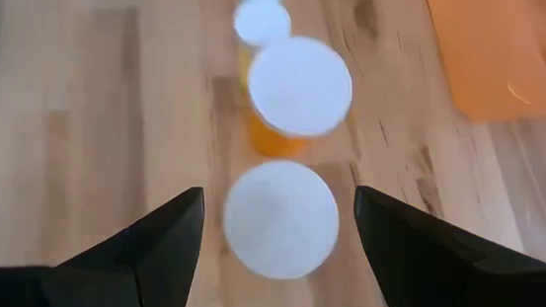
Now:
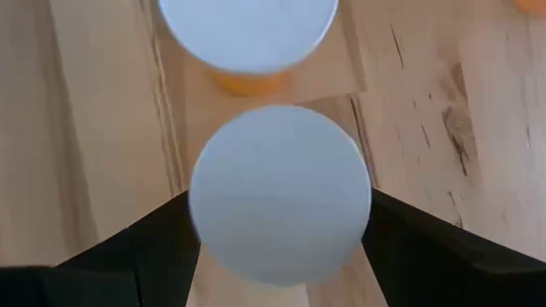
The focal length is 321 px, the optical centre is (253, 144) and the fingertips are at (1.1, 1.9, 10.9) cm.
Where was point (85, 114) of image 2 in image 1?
[154, 158]
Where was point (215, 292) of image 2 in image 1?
[238, 302]
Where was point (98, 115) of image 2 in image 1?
[164, 160]
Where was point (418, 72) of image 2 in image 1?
[398, 149]
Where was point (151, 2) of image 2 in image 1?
[214, 88]
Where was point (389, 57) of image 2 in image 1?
[378, 140]
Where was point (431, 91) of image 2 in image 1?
[408, 163]
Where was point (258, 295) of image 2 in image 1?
[271, 299]
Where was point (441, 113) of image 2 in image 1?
[415, 180]
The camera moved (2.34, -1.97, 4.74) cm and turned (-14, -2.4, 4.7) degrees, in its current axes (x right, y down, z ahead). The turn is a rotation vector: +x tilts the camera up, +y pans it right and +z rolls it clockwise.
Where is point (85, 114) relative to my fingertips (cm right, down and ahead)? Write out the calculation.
In image 1: (154, 158)
Lens distortion: small
With the camera's turn undone = (154, 158) rotated by (14, 2.4, -4.7) degrees = (165, 87)
Disparity in x = 165 - 85 = 80 px
Pixels from centre = 165 - 253 = -88 px
Depth = (focal length · move right - pixels from centre · move ahead) / disparity = (321 · 2.34 - (-88) · 4.74) / 80 = (751.14 - (-417.12)) / 80 = 1168.26 / 80 = 14.6 cm
Right of the camera = (x - centre x) · depth / focal length = (85 - 253) · 14.6 / 321 = -7.6 cm
Down from the camera = (y - centre y) · depth / focal length = (114 - 144) · 14.6 / 321 = -1.4 cm
Offset = (right, down, depth) - fingertips = (-7.6, -1.4, 14.6) - (1.1, 1.9, 10.9) = (-8.7, -3.3, 3.7) cm
If I closed now, would that point be between the fingertips? no
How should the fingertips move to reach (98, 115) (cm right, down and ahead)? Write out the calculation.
In image 1: (164, 160)
Lens distortion: small
With the camera's turn undone = (164, 160) rotated by (14, 2.4, -4.7) degrees = (176, 88)
Disparity in x = 176 - 98 = 78 px
Pixels from centre = 176 - 253 = -77 px
Depth = (focal length · move right - pixels from centre · move ahead) / disparity = (321 · 2.34 - (-77) · 4.74) / 78 = (751.14 - (-364.98)) / 78 = 1116.12 / 78 = 14.3 cm
Right of the camera = (x - centre x) · depth / focal length = (98 - 253) · 14.3 / 321 = -6.9 cm
Down from the camera = (y - centre y) · depth / focal length = (115 - 144) · 14.3 / 321 = -1.3 cm
Offset = (right, down, depth) - fingertips = (-6.9, -1.3, 14.3) - (1.1, 1.9, 10.9) = (-8.0, -3.2, 3.4) cm
If I closed now, would that point be between the fingertips? no
